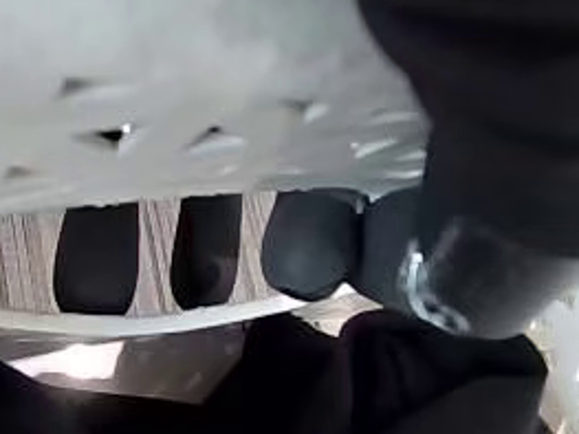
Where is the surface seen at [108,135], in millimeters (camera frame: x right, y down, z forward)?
(-18, -8, 65)

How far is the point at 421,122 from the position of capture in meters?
0.08

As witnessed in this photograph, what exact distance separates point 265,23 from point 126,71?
0.51 inches

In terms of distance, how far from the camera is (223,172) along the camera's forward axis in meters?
0.09

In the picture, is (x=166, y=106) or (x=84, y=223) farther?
(x=84, y=223)

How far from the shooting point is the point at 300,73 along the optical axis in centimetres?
6.6

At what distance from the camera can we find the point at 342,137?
82 millimetres

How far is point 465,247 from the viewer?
0.279 feet

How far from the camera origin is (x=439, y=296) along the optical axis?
96 mm

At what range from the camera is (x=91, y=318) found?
115 millimetres

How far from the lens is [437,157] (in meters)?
0.08

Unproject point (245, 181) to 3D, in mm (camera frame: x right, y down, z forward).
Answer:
(-6, -5, 91)

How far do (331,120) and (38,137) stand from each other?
3.3cm

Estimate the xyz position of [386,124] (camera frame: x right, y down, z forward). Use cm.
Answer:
(1.1, -1.1, 8.2)

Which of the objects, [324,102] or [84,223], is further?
[84,223]

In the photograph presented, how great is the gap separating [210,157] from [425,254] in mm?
36

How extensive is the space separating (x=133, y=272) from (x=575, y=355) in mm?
136

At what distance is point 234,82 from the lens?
6.2 cm
